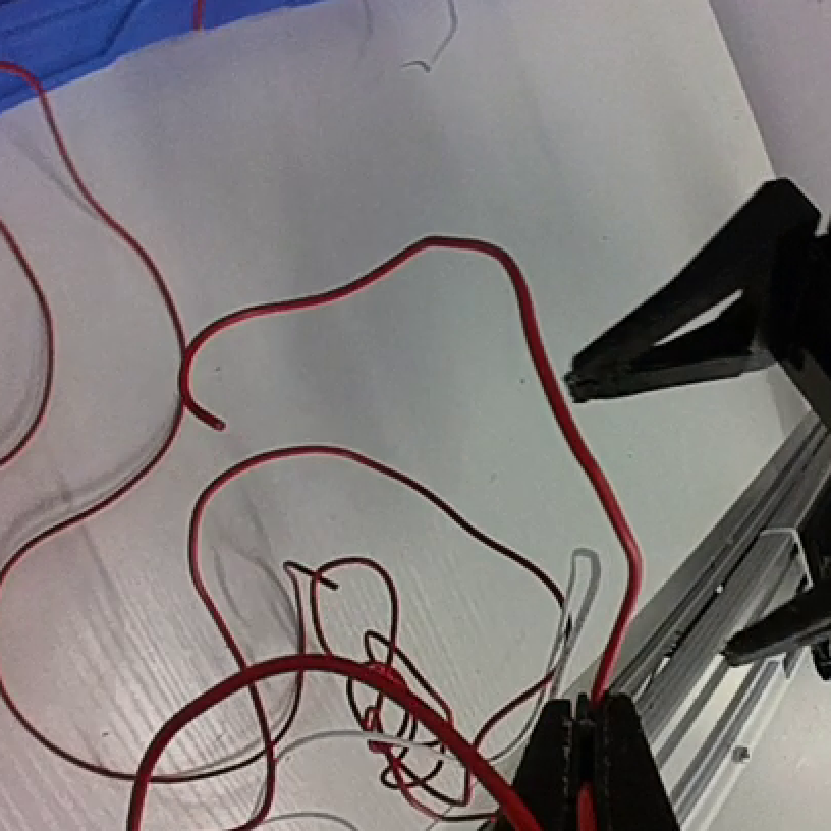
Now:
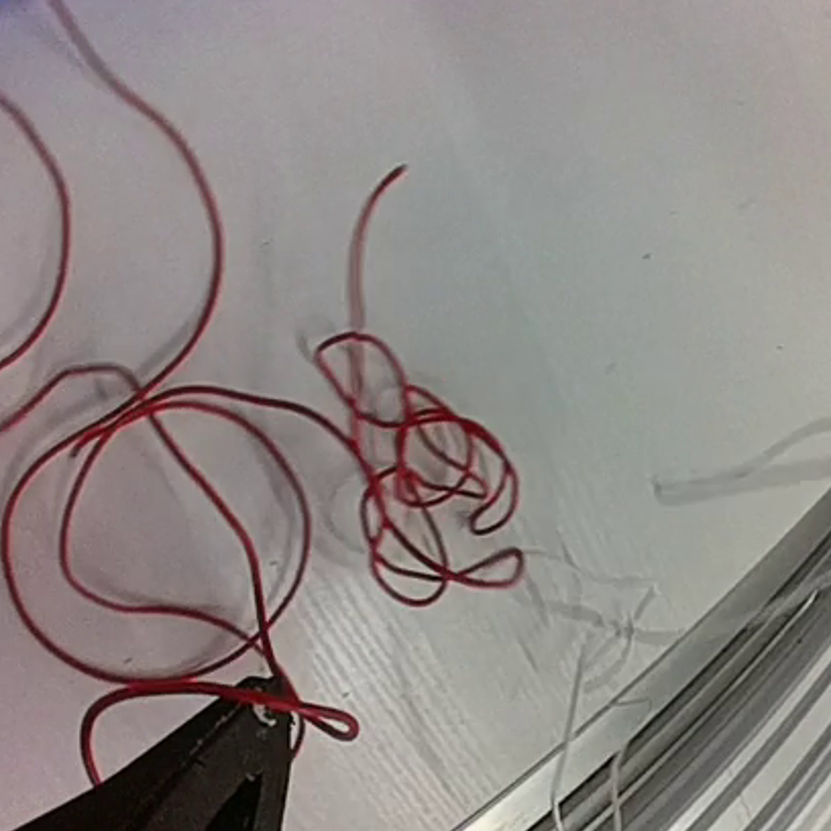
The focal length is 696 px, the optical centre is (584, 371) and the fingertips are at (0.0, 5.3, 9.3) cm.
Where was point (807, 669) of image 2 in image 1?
[654, 736]
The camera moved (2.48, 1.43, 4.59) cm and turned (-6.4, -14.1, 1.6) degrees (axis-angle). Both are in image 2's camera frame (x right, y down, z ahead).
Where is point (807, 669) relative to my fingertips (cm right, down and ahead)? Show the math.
In image 1: (654, 736)
Lens distortion: too large to triangulate
Depth ≈ 29.4 cm
Right of the camera ≈ 10.4 cm
Down from the camera ≈ 13.9 cm
Offset = (right, down, depth) - fingertips = (10.4, 13.9, 29.4) - (0.0, 5.3, 9.3) = (10.4, 8.6, 20.1) cm
Between the fingers? no
